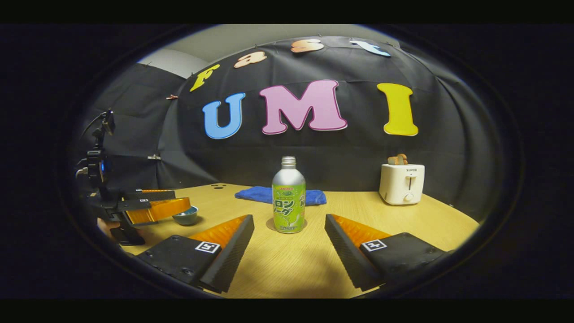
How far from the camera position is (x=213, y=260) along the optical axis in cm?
6.1

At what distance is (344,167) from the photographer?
0.59 meters

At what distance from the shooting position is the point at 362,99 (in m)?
0.50

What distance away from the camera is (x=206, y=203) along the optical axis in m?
0.45

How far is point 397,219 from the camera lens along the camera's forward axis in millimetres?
267

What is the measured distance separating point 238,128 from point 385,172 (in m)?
0.70

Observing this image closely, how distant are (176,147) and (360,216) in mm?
1032

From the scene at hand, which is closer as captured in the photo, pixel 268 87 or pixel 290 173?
pixel 290 173

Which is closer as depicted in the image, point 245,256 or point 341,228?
point 341,228

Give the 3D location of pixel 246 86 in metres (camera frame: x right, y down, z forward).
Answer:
(-0.218, -0.471, 0.632)

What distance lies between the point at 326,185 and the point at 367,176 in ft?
0.63

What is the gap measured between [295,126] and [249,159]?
0.29 meters

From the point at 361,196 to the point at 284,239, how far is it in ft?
1.33

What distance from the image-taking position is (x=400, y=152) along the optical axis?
1.617ft

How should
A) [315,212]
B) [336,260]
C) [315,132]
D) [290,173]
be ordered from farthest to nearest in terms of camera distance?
[315,132]
[315,212]
[290,173]
[336,260]

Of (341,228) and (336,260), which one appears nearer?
(341,228)

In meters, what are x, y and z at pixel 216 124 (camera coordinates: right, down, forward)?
(-0.391, -0.251, 0.684)

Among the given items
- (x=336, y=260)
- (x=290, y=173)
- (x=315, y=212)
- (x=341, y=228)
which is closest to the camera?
(x=341, y=228)

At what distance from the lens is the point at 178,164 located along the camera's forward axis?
71.0 centimetres

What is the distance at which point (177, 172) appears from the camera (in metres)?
0.70

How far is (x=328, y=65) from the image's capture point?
50.8 cm

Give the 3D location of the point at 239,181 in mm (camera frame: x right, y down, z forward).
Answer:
(-269, 106, 754)

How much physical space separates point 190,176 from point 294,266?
0.85 m
